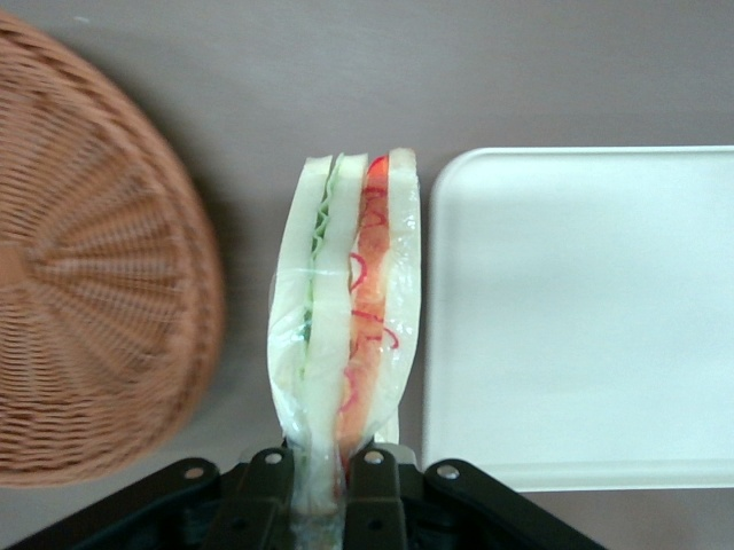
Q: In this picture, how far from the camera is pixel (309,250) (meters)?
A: Roughly 0.139 m.
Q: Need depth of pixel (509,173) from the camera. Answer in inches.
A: Roughly 11.2 in.
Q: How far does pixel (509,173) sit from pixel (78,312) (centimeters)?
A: Roughly 30.1 cm.
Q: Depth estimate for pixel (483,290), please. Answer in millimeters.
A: Roughly 309 mm.
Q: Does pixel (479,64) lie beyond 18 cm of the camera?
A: Yes.
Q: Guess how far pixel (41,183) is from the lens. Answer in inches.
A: Roughly 10.7 in.
